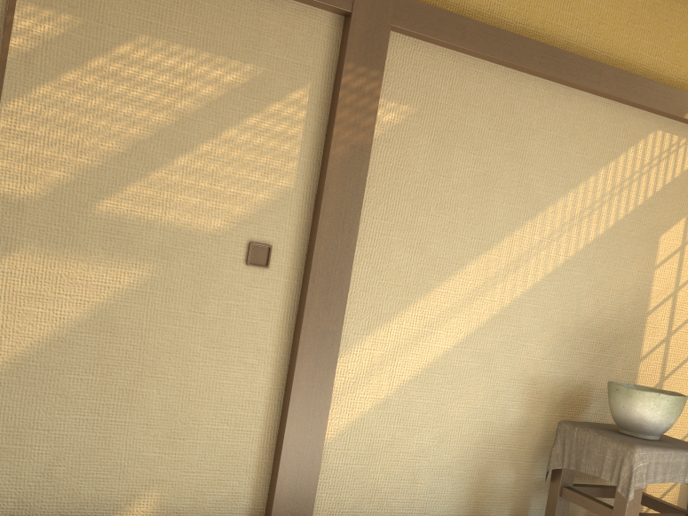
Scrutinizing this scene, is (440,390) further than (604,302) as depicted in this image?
No

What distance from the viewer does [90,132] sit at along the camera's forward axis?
3.06m

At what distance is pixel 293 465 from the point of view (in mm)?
3336

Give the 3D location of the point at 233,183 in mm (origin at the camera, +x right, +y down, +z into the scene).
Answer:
(-458, -307, 3280)

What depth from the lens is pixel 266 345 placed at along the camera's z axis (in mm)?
3358

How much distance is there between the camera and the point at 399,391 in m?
3.61

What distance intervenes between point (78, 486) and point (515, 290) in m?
2.16

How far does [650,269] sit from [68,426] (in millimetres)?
2981

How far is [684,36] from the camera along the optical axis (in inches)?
165

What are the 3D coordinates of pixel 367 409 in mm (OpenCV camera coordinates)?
(105, 689, 3545)

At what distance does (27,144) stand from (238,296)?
3.27 ft

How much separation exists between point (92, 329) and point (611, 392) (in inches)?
91.4

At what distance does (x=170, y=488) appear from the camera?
322 centimetres

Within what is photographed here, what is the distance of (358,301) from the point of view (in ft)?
11.5

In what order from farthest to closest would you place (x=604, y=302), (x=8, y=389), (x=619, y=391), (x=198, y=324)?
(x=604, y=302)
(x=619, y=391)
(x=198, y=324)
(x=8, y=389)

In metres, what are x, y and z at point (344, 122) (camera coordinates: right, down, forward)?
(0.00, -0.58, 3.38)

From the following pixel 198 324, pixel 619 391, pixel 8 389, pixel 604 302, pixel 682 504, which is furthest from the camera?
pixel 682 504

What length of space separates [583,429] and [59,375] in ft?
7.60

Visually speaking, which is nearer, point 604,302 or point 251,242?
point 251,242

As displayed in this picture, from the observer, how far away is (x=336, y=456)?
350cm

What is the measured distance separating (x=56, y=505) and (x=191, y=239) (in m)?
1.16

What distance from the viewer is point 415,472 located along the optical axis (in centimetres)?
365

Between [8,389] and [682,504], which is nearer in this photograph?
[8,389]
